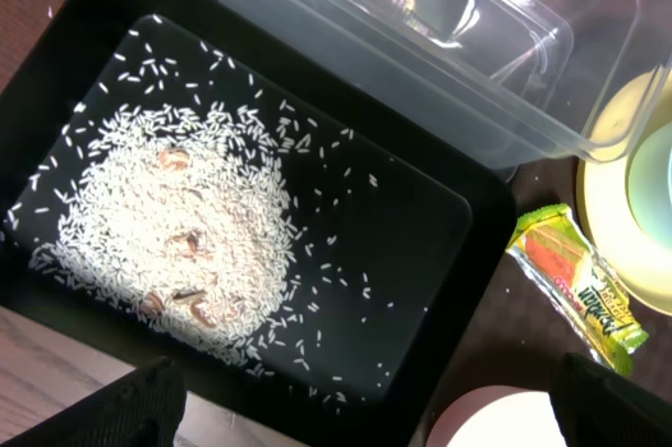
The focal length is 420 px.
**Question:** In reach or out of reach: with a 7 centimetres straight-line reach from the fingertips, is the black tray at 385,267 within reach?
[A] No
[B] Yes
**Answer:** A

**Question:** I need the rice scraps at 169,256 at the black tray at 385,267. Do I move it left or right in the picture?
[A] left
[B] right
**Answer:** B

